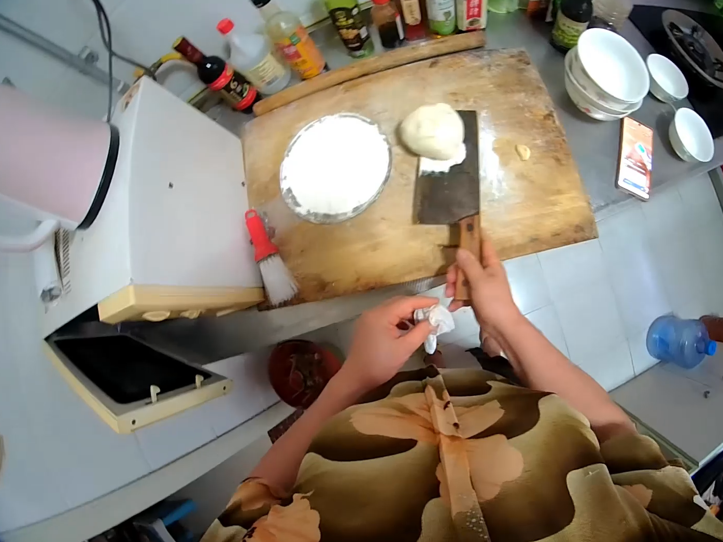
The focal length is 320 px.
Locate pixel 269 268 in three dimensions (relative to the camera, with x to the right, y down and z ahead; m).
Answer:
(-0.152, -0.004, 0.513)

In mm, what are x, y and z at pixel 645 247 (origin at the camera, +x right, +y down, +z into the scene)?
(1275, -100, 1016)

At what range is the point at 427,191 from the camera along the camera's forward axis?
458 millimetres

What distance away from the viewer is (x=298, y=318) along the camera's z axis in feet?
1.868

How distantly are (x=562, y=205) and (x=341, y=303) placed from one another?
40.5 centimetres

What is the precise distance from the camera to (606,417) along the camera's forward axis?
0.245m

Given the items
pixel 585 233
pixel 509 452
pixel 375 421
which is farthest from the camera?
pixel 585 233

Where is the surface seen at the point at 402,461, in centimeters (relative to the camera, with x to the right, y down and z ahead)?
(2.7, 14.3, 20.8)

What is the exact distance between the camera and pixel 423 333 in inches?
14.20

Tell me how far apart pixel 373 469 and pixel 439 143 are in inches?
16.54

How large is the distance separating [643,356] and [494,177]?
1372mm

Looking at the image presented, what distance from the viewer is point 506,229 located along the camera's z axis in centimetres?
45.0

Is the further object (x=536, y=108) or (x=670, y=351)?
(x=670, y=351)

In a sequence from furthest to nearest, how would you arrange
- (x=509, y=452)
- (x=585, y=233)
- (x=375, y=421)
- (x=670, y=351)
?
(x=670, y=351)
(x=585, y=233)
(x=375, y=421)
(x=509, y=452)

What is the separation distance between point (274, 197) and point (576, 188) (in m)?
0.531

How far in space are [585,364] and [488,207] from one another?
1.099 meters

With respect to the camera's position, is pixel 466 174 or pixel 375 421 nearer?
pixel 375 421

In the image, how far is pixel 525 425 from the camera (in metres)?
0.211

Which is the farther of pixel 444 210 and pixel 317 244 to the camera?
pixel 317 244

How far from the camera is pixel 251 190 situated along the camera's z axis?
1.919 ft

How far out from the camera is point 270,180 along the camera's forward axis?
563 mm

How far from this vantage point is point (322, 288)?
20.61 inches

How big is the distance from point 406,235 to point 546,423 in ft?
1.138
